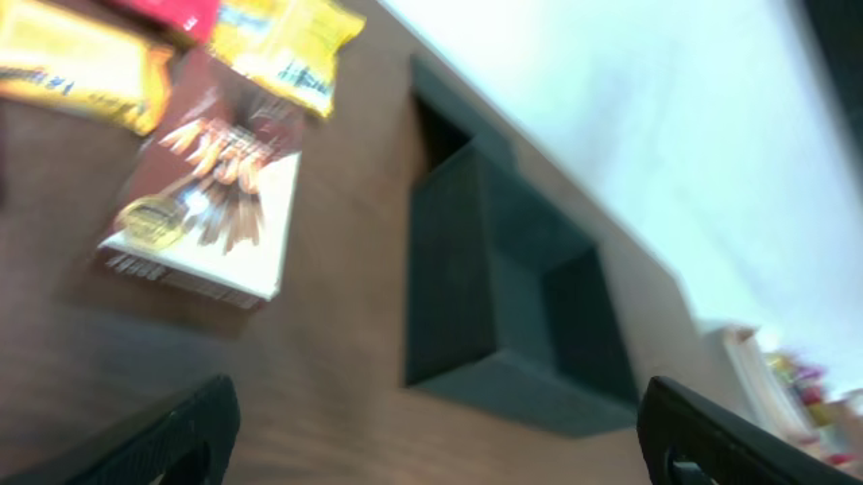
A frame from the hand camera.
Is the yellow packet seen at (78, 66) leftward or rightward of the gripper?
left

Along the tool's pointing axis, how far past the tip is the yellow packet seen at (78, 66) in centimetres?
approximately 14.3 cm

